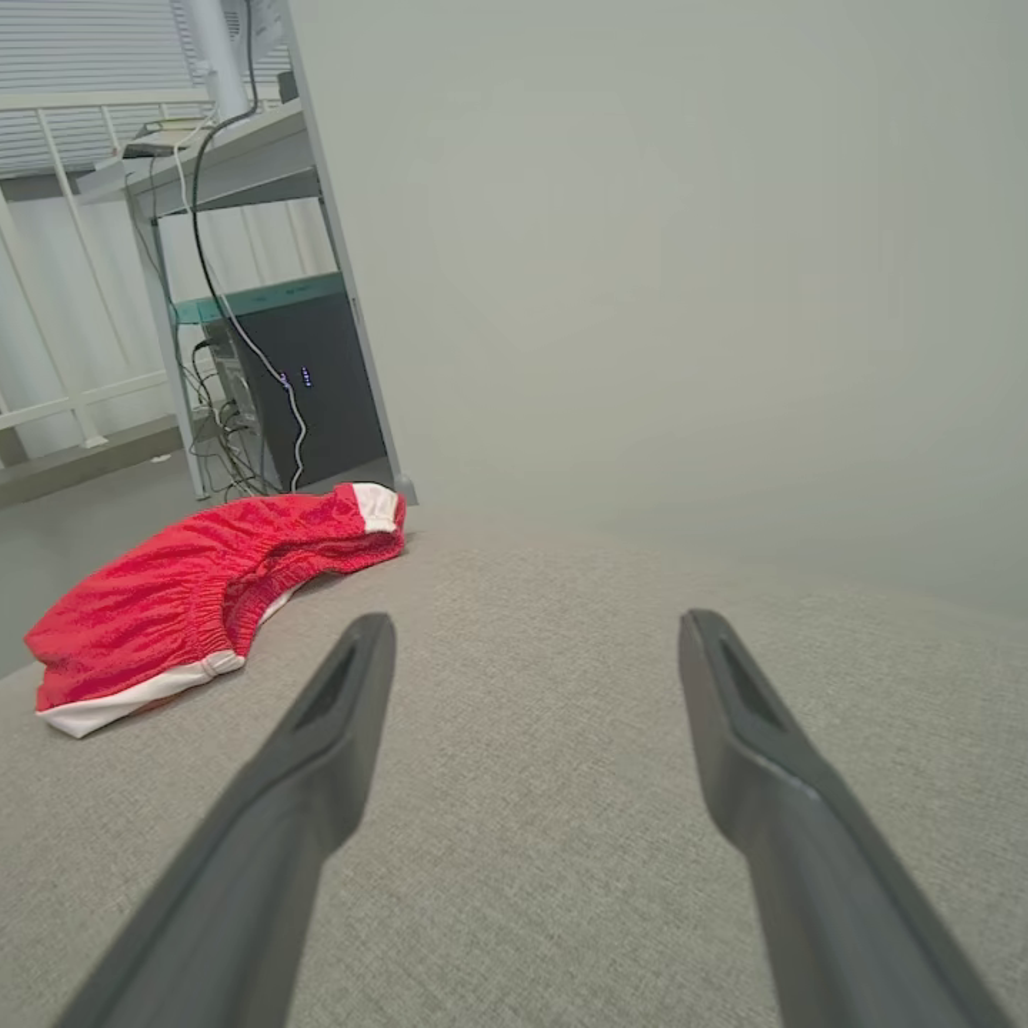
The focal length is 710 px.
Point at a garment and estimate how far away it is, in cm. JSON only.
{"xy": [212, 591], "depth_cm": 40.3}
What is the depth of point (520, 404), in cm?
87.6
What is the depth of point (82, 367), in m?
2.54
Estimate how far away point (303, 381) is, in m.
1.91
